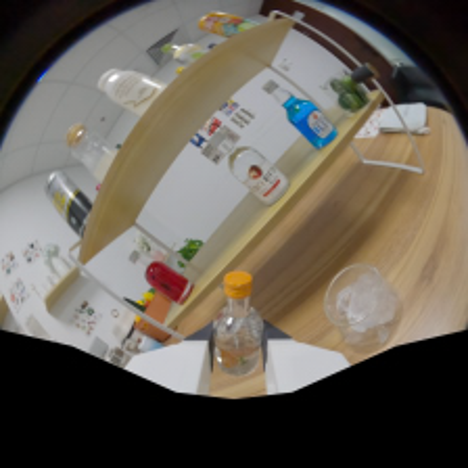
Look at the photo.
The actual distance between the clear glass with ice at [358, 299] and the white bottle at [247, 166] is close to 172 millimeters.
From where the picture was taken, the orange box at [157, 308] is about 666 millimeters away.
